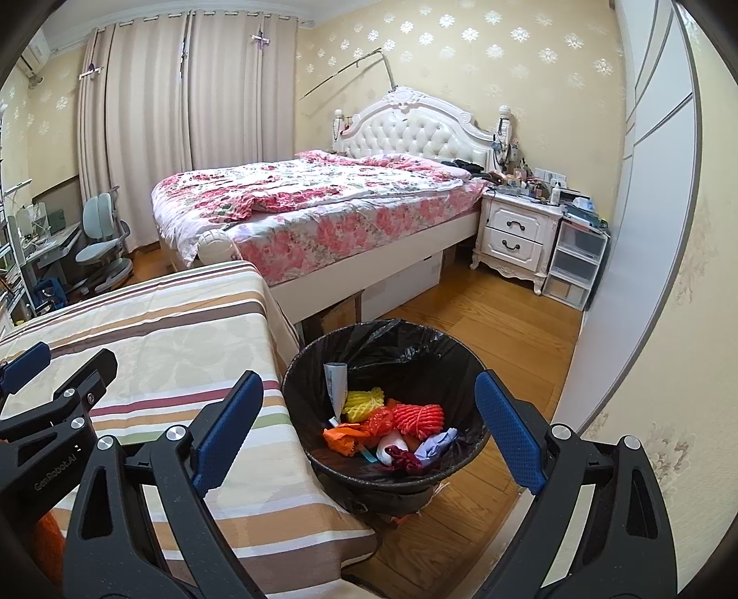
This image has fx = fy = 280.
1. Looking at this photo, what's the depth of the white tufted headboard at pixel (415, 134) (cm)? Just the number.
212.1
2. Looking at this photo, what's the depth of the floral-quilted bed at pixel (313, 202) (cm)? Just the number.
89.4
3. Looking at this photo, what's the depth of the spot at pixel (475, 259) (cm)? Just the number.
184.7
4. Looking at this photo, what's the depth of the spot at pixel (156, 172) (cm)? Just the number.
196.4
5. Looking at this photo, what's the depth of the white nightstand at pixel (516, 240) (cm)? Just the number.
157.9
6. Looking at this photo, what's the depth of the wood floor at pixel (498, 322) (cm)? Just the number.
137.6
